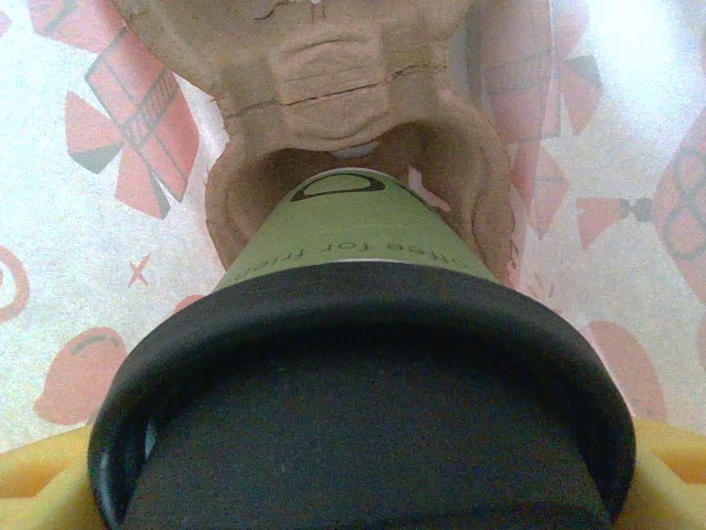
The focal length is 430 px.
[request] Which is farther from the spot the photo was taken from, the point at (x=290, y=178) or the takeout coffee at (x=353, y=237)?
[reply] The point at (x=290, y=178)
[request] Along the viewing direction, how far away is the brown pulp cup carrier at (x=331, y=66)?
[reply] 12.7 centimetres
[request] Straight-line distance, the brown pulp cup carrier at (x=331, y=66) to the takeout coffee at (x=353, y=237)?
[reply] 7.3 centimetres
[request] i need the depth for the point at (x=59, y=415)
[reply] 22.5 centimetres
[request] quick q: the point at (x=214, y=126) under 40 centimetres from the cam?
[reply] Yes
